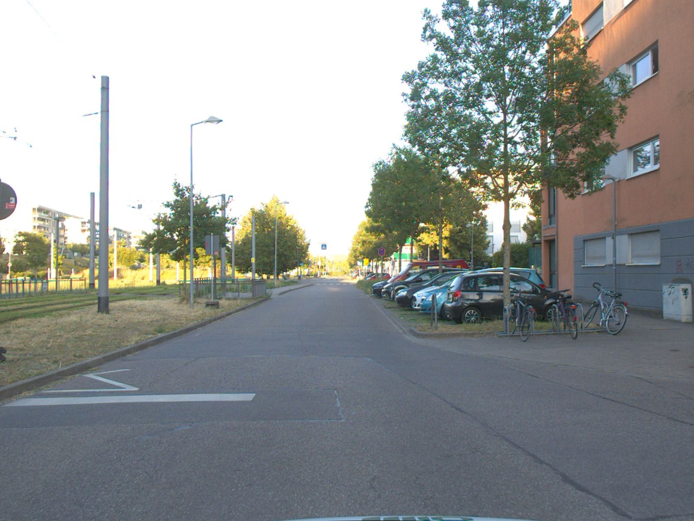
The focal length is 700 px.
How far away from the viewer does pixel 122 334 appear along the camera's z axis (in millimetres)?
17403

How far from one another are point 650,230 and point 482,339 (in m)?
9.02

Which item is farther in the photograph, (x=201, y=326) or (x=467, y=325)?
(x=201, y=326)

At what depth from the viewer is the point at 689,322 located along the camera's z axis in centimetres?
1853

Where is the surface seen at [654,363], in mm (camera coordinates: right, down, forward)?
(5414, 1725, 12112)

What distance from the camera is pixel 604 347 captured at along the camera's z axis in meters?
14.4

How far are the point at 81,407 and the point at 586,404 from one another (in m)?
5.99

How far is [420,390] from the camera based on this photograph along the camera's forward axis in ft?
30.8

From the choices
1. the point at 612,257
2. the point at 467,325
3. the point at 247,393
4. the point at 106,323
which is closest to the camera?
the point at 247,393

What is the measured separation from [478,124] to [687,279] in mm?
7294

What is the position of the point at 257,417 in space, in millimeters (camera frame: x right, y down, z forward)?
(-962, 1615, 7623)

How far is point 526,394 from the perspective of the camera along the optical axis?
917cm

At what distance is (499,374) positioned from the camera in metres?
11.1

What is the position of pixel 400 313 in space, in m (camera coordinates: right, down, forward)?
(2.03, 1.93, 26.66)

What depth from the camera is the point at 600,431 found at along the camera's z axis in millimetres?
6911

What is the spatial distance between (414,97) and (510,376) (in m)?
9.36

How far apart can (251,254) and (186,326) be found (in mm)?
56959

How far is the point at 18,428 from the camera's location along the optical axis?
7.29 m

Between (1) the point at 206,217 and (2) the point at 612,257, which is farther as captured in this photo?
(1) the point at 206,217

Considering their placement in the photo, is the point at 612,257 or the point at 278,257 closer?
the point at 612,257

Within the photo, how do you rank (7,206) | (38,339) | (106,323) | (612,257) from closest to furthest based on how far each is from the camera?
1. (7,206)
2. (38,339)
3. (106,323)
4. (612,257)

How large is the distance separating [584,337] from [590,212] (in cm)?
1265

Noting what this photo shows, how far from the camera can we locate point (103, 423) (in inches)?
294
